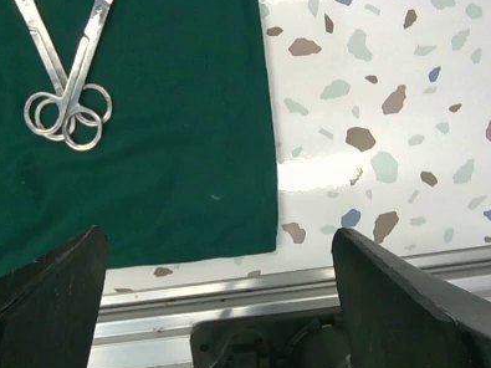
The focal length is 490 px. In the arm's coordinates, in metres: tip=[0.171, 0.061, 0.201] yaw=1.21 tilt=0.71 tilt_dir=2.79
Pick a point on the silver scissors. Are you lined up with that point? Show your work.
Silver scissors: at (68, 86)
Going straight down, the gripper lands at: (223, 162)
Error right in the picture ≈ -0.102 m
Error up in the picture ≈ 0.052 m
Picture right, in the arm's axes = (cos(yaw), sin(yaw)) = (cos(1.21), sin(1.21)) = (0.353, 0.936)
Picture up, in the arm's axes = (-sin(yaw), cos(yaw)) = (-0.936, 0.353)
Move = error right × picture right + error up × picture up = -0.102 × (0.353, 0.936) + 0.052 × (-0.936, 0.353) = (-0.085, -0.077) m
Goal = tip + move = (0.171, 0.061) + (-0.085, -0.077) = (0.086, -0.016) m
Distance to move = √((-0.085)² + (-0.077)²) = 0.115 m
Lined up (within 0.02 m)? 0.115 ≥ 0.02, so no
